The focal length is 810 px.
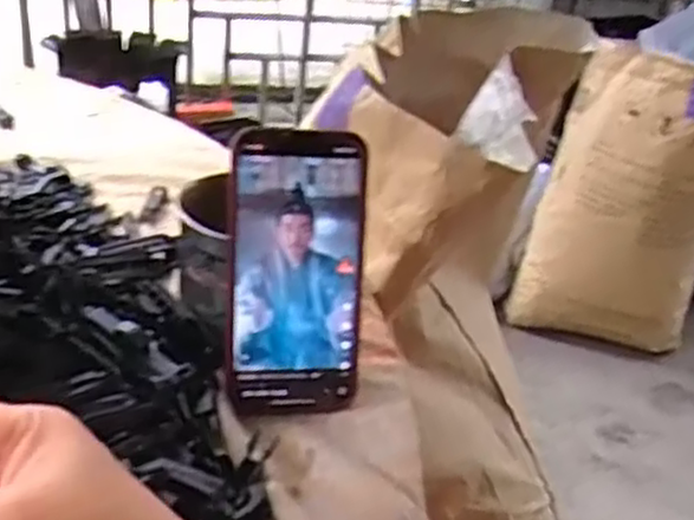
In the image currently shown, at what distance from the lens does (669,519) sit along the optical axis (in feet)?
4.352

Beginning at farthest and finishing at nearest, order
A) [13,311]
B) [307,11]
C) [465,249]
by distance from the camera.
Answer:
[307,11] > [465,249] > [13,311]

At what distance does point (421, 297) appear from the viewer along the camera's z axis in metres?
0.799

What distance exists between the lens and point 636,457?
1.369 meters

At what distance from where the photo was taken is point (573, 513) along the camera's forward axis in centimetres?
140.1

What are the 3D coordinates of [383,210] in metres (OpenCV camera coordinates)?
(0.026, -0.035, 0.585)

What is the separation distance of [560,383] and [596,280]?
21.7 cm

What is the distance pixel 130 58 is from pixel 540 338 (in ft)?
3.619

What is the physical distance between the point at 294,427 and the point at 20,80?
1.765 feet

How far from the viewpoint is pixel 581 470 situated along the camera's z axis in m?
1.395

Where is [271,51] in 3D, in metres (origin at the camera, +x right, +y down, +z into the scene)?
(-0.185, -0.509, 1.976)

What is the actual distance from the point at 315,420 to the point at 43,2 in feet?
5.666

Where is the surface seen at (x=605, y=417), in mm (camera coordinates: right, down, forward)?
(465, 284, 1461)

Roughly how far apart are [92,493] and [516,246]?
1359mm

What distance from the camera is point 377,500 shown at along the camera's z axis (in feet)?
1.348

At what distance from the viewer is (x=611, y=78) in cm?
126.1

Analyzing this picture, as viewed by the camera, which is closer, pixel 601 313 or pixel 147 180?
pixel 147 180

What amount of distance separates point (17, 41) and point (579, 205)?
1364 mm

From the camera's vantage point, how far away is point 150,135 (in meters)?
0.755

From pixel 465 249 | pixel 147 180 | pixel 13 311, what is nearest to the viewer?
pixel 13 311

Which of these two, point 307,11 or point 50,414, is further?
point 307,11

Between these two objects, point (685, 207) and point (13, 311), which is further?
point (685, 207)

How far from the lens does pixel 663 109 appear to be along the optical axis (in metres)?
1.190
